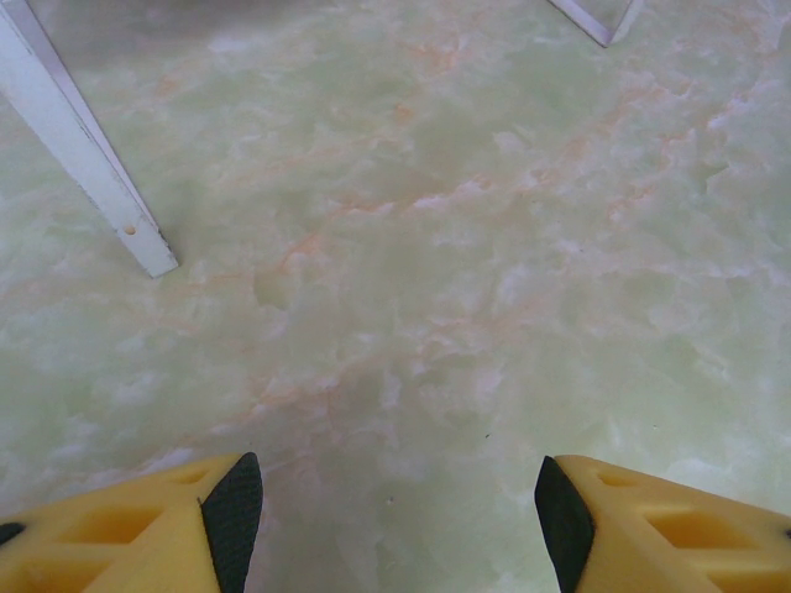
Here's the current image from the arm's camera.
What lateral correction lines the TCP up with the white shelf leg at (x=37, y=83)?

left: 9.0 cm

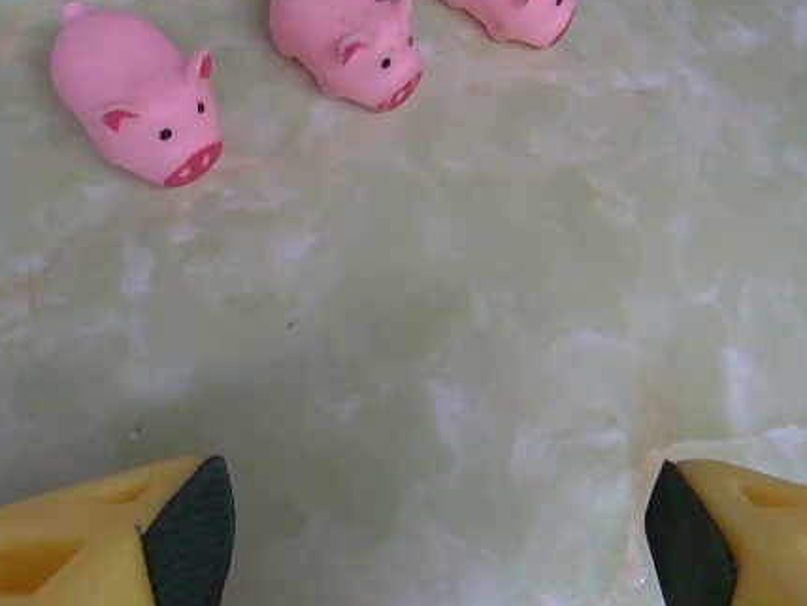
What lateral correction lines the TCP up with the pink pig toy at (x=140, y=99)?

left: 7.3 cm

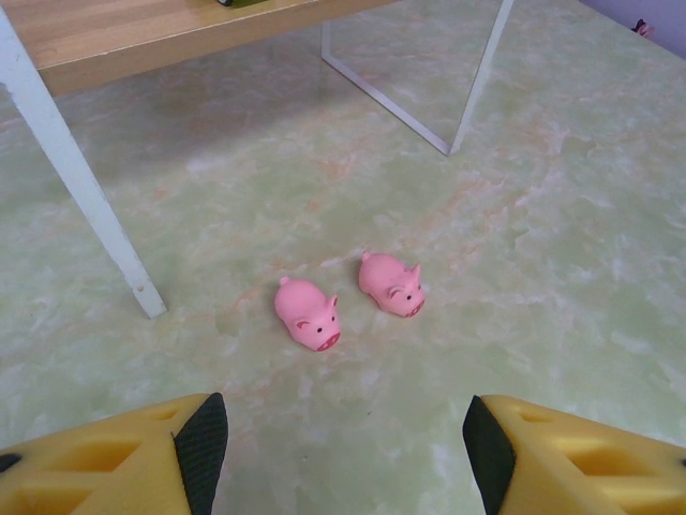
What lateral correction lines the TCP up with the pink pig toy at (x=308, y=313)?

left: 2.4 cm

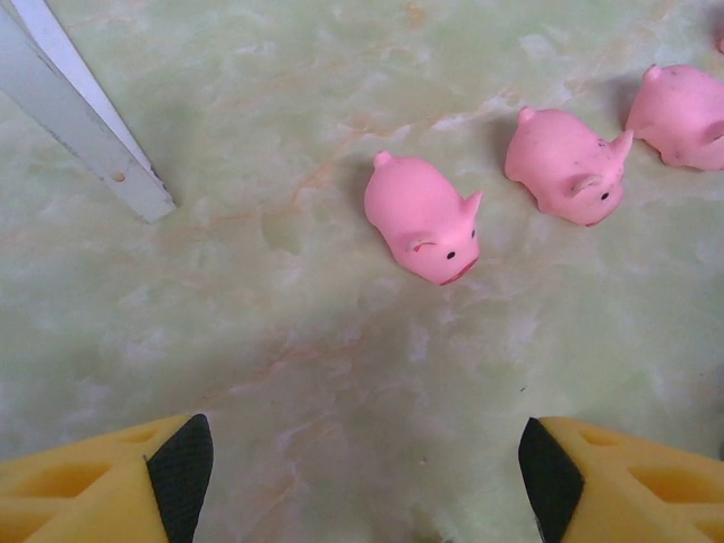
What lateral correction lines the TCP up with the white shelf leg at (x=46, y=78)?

left: 7.0 cm

